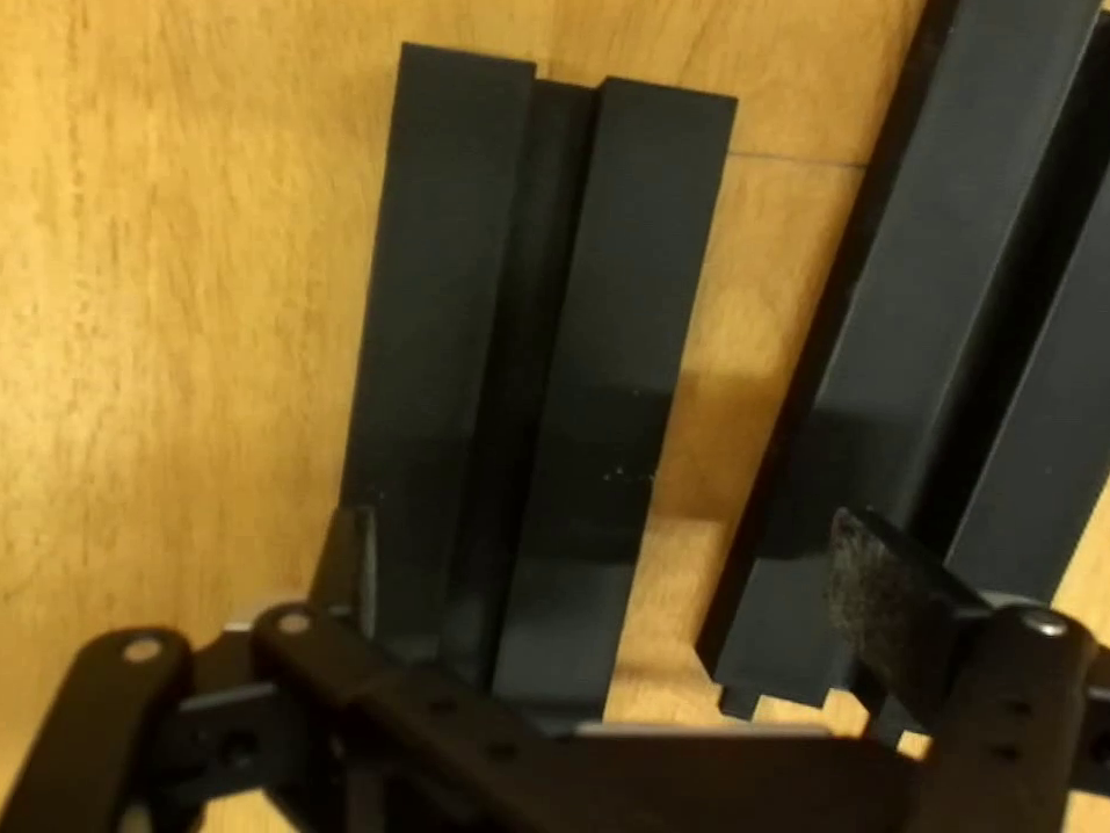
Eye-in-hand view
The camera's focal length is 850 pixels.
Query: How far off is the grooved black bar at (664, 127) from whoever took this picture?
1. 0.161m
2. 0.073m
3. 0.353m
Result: 1. 0.161m
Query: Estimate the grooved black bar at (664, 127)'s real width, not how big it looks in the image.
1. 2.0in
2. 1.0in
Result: 2. 1.0in
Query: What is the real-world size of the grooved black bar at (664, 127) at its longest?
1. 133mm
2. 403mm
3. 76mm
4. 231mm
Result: 1. 133mm
